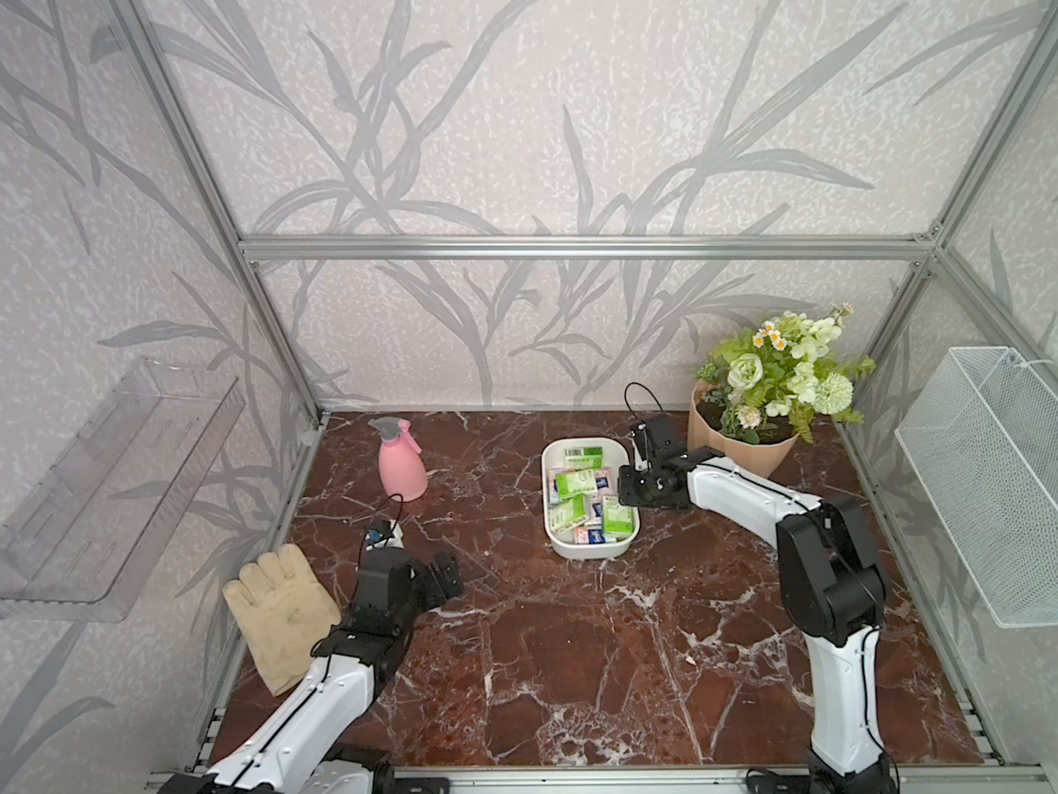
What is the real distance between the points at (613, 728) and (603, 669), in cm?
8.6
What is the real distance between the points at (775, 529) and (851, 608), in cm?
10.5
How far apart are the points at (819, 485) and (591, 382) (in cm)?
50.9
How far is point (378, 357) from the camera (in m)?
1.164
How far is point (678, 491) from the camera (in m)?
0.767
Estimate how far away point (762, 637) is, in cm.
90.4
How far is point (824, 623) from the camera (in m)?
0.550
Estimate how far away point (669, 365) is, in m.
1.192
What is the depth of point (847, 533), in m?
0.570
